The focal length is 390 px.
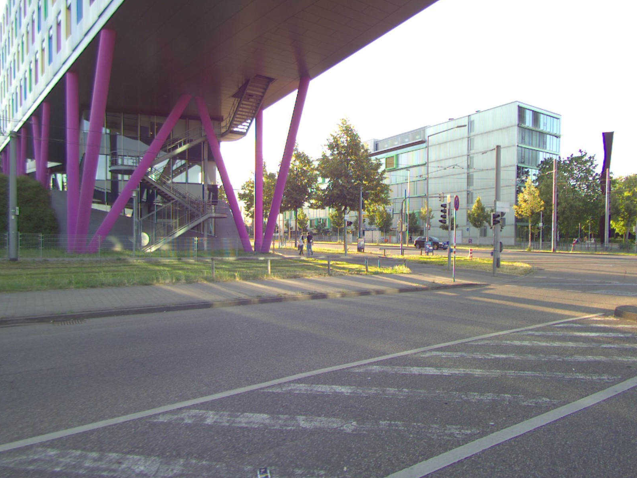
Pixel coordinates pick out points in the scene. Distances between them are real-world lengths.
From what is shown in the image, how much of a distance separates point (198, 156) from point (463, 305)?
31.7 metres

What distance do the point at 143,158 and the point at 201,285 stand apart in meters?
21.2

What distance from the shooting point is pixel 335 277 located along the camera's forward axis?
45.1ft

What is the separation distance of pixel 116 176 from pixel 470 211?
45.8 meters

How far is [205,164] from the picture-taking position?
3652 centimetres

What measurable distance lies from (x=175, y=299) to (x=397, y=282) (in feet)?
23.6

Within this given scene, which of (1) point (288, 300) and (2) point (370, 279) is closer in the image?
(1) point (288, 300)

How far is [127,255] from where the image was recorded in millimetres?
21601

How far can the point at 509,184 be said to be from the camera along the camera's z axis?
76.2m

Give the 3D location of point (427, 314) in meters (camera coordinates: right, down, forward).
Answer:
(2.21, 1.47, 8.05)

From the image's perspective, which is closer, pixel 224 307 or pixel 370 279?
pixel 224 307

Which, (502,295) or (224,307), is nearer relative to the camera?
(224,307)

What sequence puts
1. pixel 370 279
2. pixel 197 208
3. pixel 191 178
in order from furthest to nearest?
pixel 191 178
pixel 197 208
pixel 370 279

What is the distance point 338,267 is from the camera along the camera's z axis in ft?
61.0

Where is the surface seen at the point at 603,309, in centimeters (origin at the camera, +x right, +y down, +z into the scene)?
(617, 147, 869)

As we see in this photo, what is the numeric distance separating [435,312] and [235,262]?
13992 millimetres

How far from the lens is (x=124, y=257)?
21.4m

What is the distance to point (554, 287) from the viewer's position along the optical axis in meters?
12.9

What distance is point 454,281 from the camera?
14.6 m

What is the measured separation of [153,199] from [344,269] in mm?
24863

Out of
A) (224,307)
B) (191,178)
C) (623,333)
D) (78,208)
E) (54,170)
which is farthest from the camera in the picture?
(54,170)

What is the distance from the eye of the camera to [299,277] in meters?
13.5

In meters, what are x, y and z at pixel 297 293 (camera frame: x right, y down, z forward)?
(-0.58, 1.42, 10.72)
